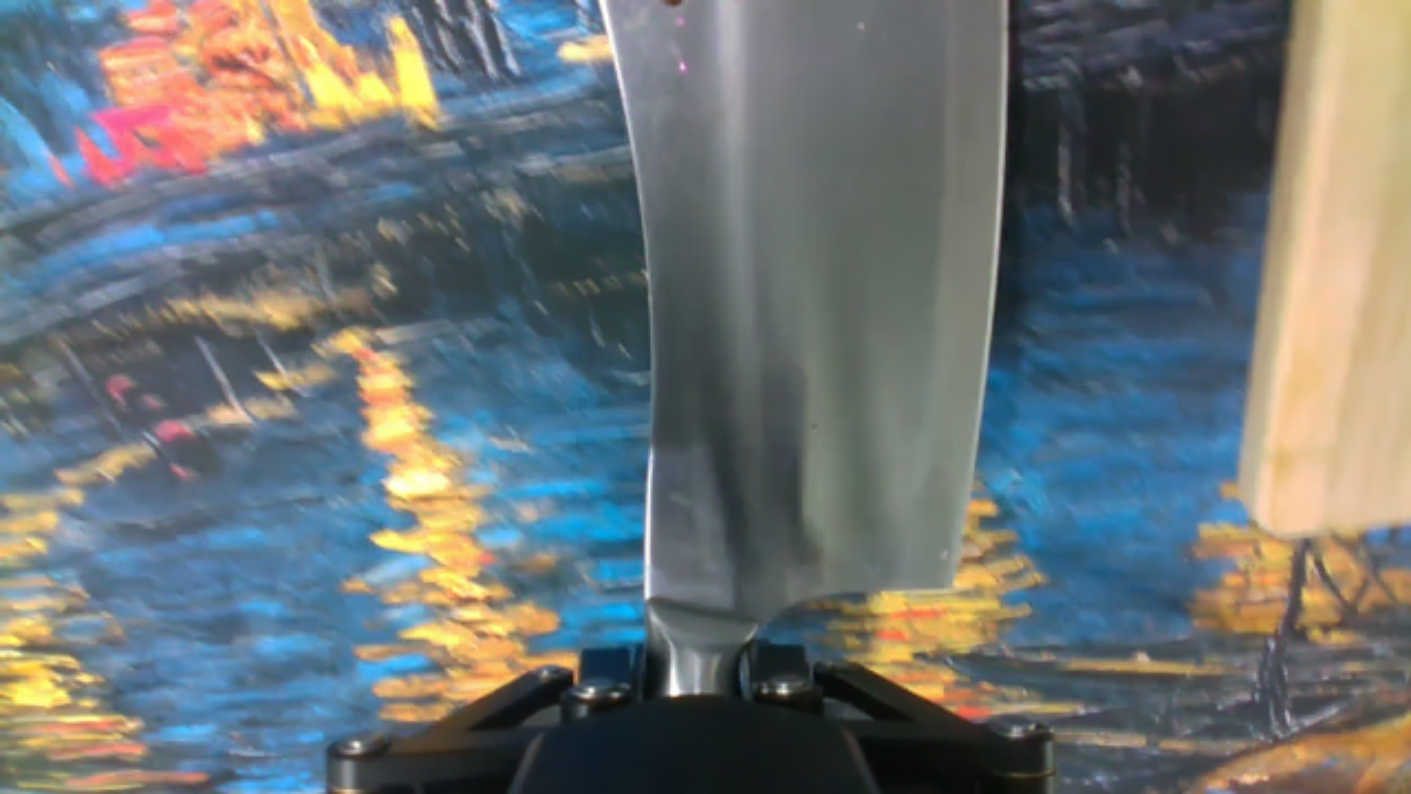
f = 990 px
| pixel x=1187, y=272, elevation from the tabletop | 0.0 cm |
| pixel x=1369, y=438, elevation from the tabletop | 1.6 cm |
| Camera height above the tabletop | 22.8 cm |
